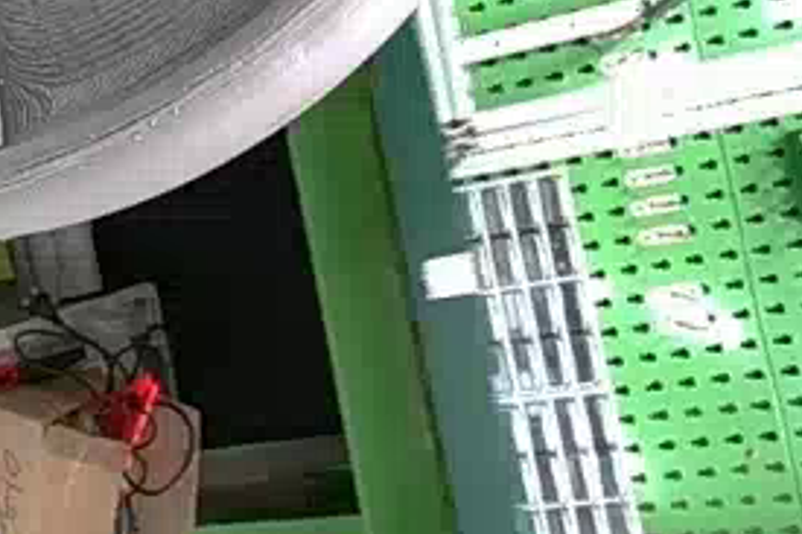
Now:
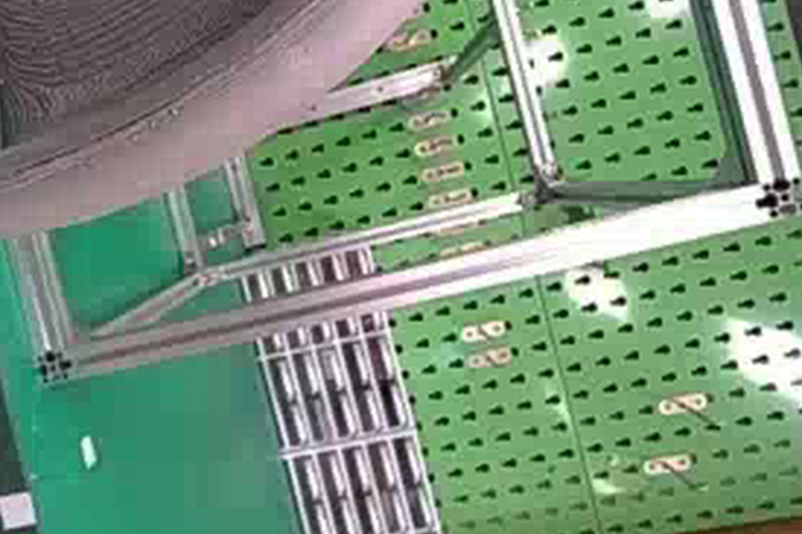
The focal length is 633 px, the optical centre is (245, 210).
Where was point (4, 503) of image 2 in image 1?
[437, 267]
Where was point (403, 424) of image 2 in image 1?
[597, 381]
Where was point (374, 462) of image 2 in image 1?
[564, 420]
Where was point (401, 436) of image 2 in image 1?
[592, 394]
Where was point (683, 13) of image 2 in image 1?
out of view
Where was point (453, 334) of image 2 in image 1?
[640, 294]
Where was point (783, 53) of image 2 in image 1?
out of view
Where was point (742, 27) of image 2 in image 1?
out of view
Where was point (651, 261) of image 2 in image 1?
out of view
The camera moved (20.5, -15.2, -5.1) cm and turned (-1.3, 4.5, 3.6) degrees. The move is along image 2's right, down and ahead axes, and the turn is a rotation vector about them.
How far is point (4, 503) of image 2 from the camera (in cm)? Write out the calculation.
In image 1: (437, 267)
Lens distortion: small
Without the rotation = (437, 267) rotated by (1.3, -4.5, -3.6) degrees = (386, 241)
Parallax in x = 386 − 4 = 382 px
Pixels from centre = 386 − 245 = 141 px
Depth = (focal length × move right − pixels from centre × move ahead) / parallax = (633 × 20.5 − 141 × (-5.1)) / 382 = (12976.5 − (-719.1)) / 382 = 13695.6 / 382 = 35.9 cm
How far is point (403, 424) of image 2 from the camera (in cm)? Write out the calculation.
In image 1: (597, 381)
Lens distortion: small
Without the rotation = (597, 381) rotated by (1.3, -4.5, -3.6) degrees = (542, 339)
Parallax in x = 542 − 403 = 139 px
Pixels from centre = 542 − 245 = 297 px
Depth = (focal length × move right − pixels from centre × move ahead) / parallax = (633 × 20.5 − 297 × (-5.1)) / 139 = (12976.5 − (-1514.7)) / 139 = 14491.2 / 139 = 104.3 cm
